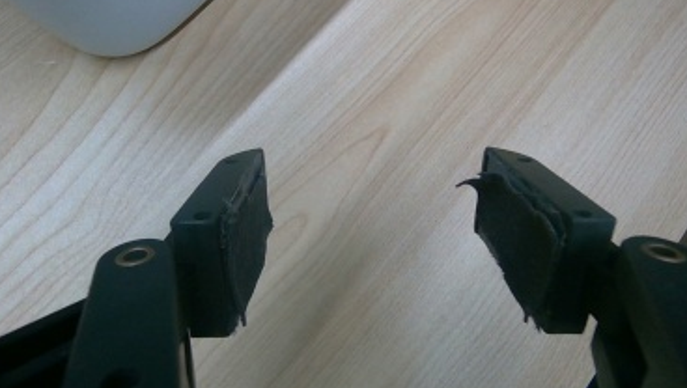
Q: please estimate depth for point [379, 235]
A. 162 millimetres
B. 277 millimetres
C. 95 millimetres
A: A. 162 millimetres
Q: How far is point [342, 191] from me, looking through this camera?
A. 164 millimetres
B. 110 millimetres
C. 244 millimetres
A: A. 164 millimetres
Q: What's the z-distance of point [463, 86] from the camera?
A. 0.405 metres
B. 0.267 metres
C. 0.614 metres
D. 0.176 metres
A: D. 0.176 metres
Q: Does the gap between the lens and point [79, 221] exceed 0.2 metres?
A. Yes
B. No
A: B. No
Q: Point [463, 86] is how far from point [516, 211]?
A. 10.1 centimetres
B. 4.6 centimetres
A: A. 10.1 centimetres
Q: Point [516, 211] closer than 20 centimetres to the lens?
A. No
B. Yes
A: B. Yes
